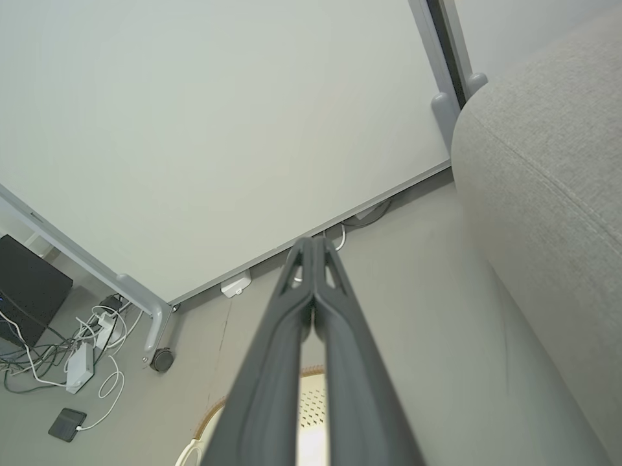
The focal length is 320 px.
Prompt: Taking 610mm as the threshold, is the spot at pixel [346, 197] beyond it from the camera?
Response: Yep

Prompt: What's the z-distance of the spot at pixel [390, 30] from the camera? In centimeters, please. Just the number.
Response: 57.7

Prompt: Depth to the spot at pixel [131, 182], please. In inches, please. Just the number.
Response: 28.9

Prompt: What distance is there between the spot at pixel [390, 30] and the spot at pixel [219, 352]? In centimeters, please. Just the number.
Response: 82.9

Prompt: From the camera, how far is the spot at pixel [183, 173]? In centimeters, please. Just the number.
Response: 72.9

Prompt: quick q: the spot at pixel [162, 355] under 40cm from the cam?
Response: Nope

